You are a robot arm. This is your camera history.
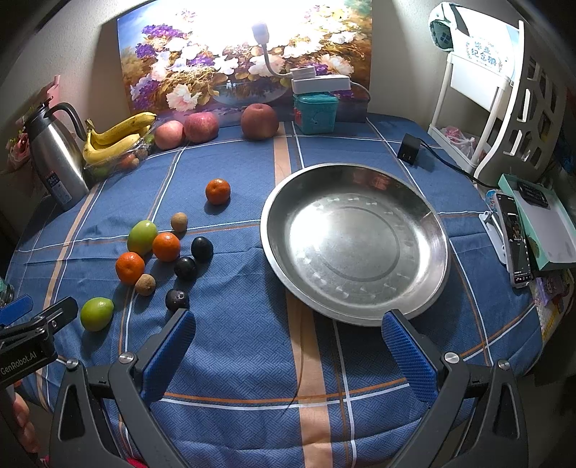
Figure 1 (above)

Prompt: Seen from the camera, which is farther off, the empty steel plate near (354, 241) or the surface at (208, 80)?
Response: the surface at (208, 80)

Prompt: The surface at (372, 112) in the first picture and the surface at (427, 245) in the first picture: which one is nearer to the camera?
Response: the surface at (427, 245) in the first picture

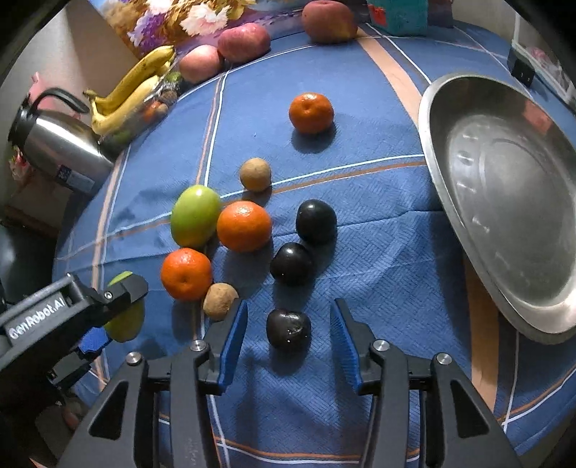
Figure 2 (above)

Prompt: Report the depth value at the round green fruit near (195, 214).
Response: 15.0 centimeters

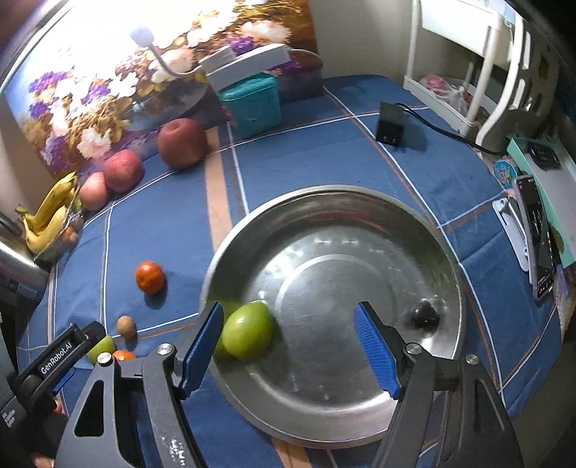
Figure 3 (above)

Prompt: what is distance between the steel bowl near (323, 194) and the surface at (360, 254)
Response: 6.9 centimeters

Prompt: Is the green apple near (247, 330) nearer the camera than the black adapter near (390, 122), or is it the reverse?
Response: the green apple

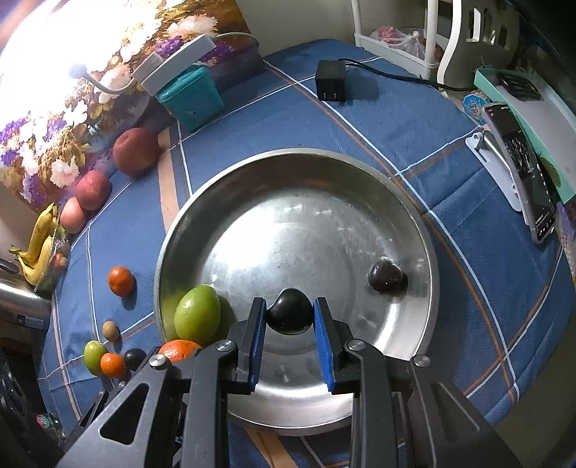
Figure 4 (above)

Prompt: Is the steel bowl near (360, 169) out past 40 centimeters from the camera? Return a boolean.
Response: false

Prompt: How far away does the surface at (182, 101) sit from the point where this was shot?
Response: 23.5 centimeters

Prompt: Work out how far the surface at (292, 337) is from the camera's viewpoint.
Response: 17.1 centimeters

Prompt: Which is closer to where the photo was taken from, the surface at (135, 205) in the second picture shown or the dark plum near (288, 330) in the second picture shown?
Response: the dark plum near (288, 330) in the second picture shown

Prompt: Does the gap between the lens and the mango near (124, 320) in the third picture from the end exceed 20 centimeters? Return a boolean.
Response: false

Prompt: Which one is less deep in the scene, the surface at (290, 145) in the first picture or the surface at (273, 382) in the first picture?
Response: the surface at (273, 382) in the first picture

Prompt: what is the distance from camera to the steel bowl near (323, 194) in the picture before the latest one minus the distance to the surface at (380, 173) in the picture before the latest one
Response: -4.0 centimeters

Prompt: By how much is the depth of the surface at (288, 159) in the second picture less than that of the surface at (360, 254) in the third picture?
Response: 4.2 centimeters

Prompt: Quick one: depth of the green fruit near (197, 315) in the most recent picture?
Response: 15.9 centimeters

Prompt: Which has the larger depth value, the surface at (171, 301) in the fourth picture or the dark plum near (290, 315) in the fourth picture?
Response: the surface at (171, 301) in the fourth picture

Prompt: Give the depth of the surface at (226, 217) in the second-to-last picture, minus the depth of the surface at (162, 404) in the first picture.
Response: 9.1 centimeters

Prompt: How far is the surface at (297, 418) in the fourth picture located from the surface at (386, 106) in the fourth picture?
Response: 34.5 centimeters

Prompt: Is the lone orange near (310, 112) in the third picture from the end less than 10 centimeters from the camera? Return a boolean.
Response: false

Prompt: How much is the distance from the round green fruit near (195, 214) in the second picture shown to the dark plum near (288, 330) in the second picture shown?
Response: 10.2 centimeters

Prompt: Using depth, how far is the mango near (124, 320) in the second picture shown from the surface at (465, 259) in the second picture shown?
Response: 23.3 centimeters

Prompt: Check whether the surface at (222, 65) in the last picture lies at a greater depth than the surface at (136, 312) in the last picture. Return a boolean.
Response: true

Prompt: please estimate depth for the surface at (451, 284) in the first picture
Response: 22.7 centimeters

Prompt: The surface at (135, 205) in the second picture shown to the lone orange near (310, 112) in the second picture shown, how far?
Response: 23.4 centimeters

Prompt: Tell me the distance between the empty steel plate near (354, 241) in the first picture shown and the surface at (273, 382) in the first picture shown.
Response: 18.8 centimeters

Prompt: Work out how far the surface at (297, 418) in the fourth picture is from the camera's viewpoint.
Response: 12.7 centimeters

